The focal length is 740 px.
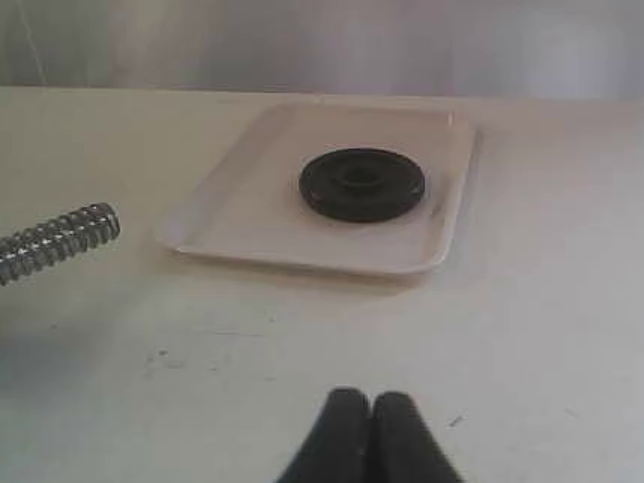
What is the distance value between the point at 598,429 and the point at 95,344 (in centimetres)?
27.4

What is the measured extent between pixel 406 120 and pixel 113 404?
15.24 inches

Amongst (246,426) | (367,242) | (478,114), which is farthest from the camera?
(478,114)

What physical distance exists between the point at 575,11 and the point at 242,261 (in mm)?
450

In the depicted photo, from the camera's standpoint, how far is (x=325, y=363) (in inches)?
15.78

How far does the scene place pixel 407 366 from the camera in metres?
0.395

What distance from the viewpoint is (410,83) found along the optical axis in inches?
31.03

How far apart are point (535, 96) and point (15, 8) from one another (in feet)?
1.855

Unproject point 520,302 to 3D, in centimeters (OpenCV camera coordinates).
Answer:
(11.8, 3.6, 43.6)

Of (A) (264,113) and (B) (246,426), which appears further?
(A) (264,113)

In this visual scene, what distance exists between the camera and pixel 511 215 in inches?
20.48

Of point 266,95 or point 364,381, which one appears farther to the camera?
point 266,95

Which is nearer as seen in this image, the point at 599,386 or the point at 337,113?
the point at 599,386

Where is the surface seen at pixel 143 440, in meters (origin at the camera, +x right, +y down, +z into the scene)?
(-0.086, 0.096, 0.365)

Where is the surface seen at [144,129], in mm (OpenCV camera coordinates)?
(-160, -101, 684)

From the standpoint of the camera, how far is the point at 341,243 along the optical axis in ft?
1.642

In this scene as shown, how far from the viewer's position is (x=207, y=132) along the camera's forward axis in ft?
2.197

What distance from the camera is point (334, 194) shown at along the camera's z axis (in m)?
0.530

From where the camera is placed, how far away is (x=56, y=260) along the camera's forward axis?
1.410 ft

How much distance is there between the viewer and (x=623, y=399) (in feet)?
1.194

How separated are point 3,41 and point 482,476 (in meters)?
0.747

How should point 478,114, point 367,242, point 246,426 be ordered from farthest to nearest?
point 478,114 > point 367,242 > point 246,426

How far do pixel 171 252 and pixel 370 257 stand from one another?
0.134 m
